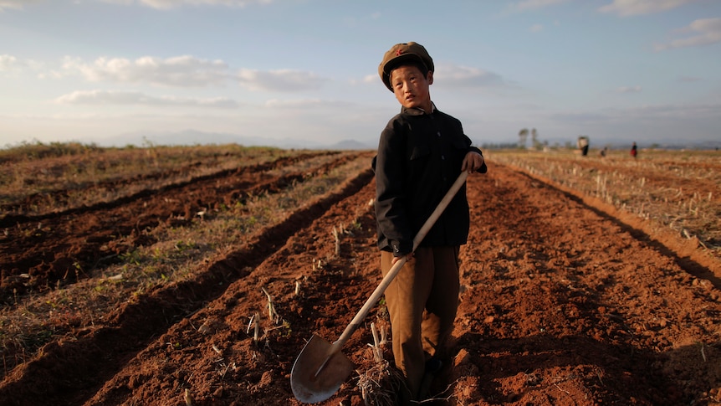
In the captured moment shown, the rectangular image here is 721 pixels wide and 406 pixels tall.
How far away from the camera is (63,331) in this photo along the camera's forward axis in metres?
3.62

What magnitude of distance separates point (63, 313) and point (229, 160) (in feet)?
47.8

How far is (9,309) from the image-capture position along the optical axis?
4062 mm

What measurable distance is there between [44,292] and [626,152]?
34098mm

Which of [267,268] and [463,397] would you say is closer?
[463,397]

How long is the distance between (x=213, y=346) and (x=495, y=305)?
2405mm

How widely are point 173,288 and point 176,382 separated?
1780mm

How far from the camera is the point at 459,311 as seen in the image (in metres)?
3.74

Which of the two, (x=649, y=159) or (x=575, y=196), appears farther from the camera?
(x=649, y=159)

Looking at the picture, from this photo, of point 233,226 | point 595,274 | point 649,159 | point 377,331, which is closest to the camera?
point 377,331

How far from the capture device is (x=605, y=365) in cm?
275

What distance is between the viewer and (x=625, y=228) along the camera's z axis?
21.6 ft

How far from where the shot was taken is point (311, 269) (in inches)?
187

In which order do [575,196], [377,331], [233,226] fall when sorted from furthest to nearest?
[575,196], [233,226], [377,331]

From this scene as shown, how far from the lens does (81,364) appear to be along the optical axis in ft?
10.7

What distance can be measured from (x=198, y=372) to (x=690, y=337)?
3.52 metres

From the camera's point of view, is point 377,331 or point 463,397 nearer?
point 463,397

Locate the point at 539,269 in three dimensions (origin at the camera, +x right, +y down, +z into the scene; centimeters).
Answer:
(201, 74, 464)

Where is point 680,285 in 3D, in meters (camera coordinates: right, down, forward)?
(3.02, 0.78, 3.89)

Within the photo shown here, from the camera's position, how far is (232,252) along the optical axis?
5.41m

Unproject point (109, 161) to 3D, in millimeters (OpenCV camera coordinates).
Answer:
(-8989, -1466, 14773)

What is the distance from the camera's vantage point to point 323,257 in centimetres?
527

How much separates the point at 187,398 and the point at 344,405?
97 cm
